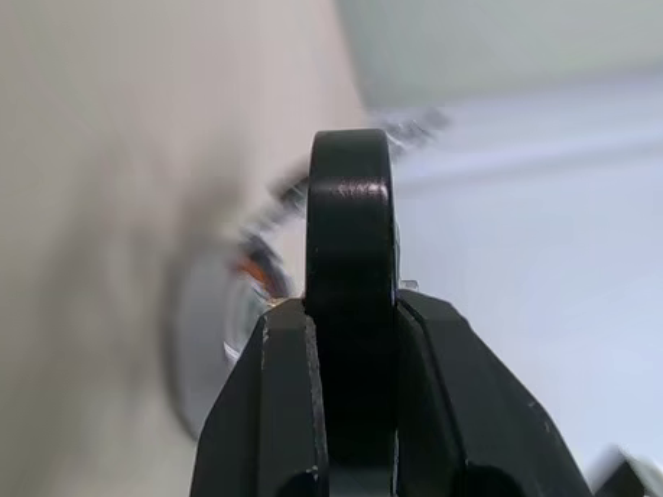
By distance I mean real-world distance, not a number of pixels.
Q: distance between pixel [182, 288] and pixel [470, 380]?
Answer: roughly 14.7 cm
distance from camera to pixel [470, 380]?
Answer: roughly 7.2 cm
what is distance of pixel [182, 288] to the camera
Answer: roughly 20.1 cm
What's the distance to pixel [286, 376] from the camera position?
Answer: roughly 7.2 cm
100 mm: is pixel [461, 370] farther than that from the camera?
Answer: nope
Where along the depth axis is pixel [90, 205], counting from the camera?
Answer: roughly 15.0 cm
